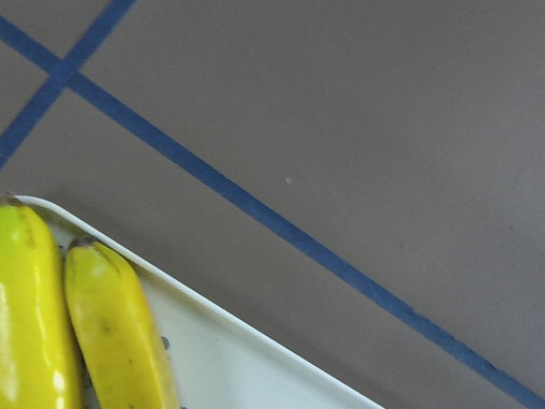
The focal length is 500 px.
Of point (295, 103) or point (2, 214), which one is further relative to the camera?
point (295, 103)

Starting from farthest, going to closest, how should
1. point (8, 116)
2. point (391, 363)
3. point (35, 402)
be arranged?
point (391, 363) → point (8, 116) → point (35, 402)

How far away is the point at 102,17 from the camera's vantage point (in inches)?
10.43

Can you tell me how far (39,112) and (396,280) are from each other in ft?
0.700

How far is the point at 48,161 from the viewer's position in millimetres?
257

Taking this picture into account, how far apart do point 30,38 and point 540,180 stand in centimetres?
30.1

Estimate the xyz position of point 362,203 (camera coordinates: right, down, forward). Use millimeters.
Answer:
(52, -1, 286)

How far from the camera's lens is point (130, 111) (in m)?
0.266

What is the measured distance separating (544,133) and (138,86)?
0.244m

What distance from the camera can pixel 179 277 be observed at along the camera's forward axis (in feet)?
0.873

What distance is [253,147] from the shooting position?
0.276 metres

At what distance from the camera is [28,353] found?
0.214 meters

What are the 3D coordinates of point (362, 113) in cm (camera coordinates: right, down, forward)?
(5.2, -5.3, 28.8)

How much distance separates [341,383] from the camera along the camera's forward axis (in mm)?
271

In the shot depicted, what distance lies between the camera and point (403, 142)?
0.292 m

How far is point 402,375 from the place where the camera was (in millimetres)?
286

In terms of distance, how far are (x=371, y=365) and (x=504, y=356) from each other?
86 mm

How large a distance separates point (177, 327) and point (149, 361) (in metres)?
0.037

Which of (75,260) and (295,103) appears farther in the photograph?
(295,103)

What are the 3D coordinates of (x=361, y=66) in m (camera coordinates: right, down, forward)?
(0.051, -0.080, 0.289)

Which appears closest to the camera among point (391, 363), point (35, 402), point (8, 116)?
point (35, 402)

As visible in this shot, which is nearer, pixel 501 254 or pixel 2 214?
pixel 2 214

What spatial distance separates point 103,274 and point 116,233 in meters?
0.038
